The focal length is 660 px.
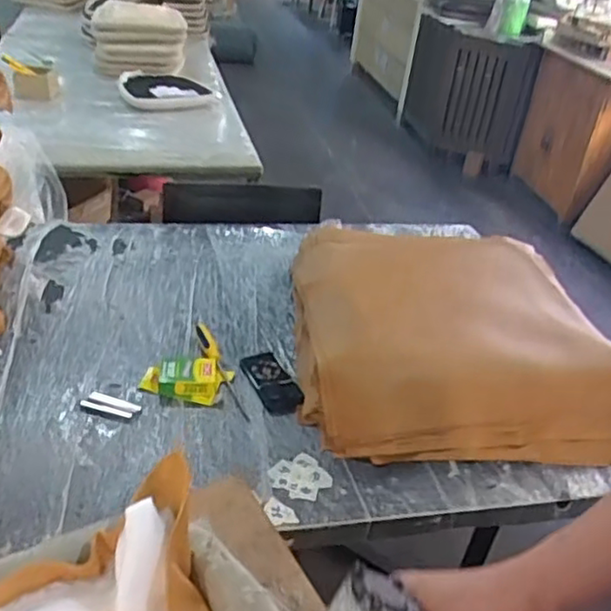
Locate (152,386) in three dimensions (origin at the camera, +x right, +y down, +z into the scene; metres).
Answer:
(-0.301, 0.161, 1.293)

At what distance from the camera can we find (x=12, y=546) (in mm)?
985

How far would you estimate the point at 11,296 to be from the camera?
147.0 cm

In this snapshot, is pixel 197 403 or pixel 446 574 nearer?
pixel 446 574

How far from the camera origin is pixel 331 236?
63.18 inches

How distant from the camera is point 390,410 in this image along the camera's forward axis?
1203 mm

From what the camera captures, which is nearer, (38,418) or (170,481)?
(170,481)

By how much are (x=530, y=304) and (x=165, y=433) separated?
791 mm

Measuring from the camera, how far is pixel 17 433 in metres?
1.180

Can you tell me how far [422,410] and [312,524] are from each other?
291 mm

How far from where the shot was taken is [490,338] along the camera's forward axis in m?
1.305

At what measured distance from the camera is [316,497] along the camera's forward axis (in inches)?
44.26

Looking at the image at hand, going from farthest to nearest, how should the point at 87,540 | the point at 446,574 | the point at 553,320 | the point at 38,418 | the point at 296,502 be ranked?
the point at 553,320 > the point at 38,418 > the point at 296,502 > the point at 87,540 > the point at 446,574

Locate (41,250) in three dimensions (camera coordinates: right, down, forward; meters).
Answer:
(-0.681, -0.143, 1.690)

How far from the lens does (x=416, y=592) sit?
0.425 metres

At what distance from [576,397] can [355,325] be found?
17.38 inches

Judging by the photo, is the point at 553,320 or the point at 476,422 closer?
the point at 476,422

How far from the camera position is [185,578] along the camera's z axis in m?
0.577

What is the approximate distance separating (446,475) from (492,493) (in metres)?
0.085

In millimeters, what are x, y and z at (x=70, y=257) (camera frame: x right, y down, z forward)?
(-596, -123, 1666)

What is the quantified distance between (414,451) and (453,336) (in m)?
0.245

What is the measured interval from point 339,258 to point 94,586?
3.204 feet

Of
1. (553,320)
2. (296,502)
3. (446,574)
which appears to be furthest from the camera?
(553,320)
